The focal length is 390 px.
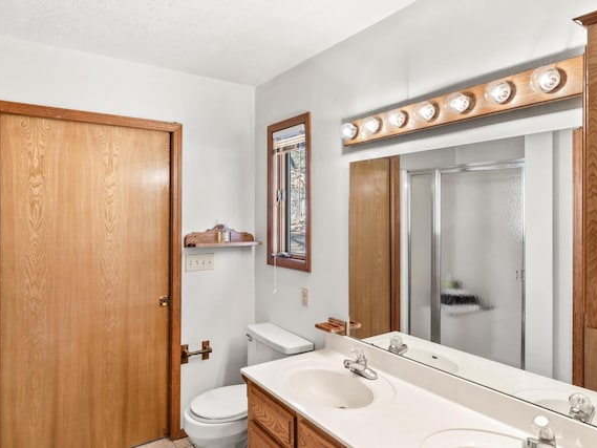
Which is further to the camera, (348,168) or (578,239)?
(348,168)

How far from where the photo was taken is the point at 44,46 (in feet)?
6.65

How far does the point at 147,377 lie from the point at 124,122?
1.50 m

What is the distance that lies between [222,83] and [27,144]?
1.18 metres

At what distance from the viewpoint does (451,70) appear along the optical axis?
5.00 feet

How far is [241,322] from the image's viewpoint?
2.69 m

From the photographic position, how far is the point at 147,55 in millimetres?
2181

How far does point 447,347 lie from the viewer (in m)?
1.50

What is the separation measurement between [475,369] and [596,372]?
36 centimetres

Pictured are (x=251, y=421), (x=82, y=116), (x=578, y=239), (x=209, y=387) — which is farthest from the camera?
(x=209, y=387)

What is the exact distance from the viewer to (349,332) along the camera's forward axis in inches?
75.6

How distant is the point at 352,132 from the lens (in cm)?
189

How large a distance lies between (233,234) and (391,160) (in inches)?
48.7

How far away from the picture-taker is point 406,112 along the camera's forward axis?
1656 mm

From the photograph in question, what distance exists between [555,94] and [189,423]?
6.79ft

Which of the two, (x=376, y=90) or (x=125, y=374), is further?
(x=125, y=374)

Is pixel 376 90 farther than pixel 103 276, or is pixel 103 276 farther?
pixel 103 276

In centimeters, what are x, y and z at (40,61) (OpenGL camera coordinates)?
(-132, 83, -202)

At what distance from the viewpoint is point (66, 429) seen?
83.7 inches

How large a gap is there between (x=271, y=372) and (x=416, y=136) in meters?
1.15

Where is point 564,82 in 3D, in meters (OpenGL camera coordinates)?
(0.80, 0.42, -1.18)

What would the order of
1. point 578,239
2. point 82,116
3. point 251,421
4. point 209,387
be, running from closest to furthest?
point 578,239 < point 251,421 < point 82,116 < point 209,387

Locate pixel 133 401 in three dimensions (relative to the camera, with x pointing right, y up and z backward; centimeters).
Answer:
(-97, -104, -232)
